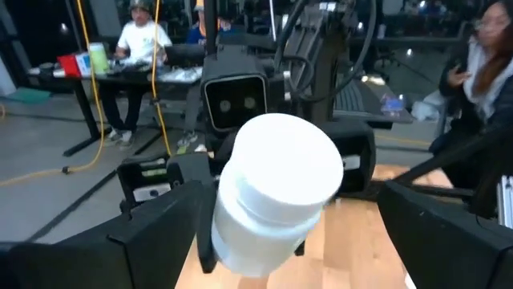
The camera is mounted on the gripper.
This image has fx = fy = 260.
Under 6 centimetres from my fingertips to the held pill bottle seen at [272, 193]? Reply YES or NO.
YES
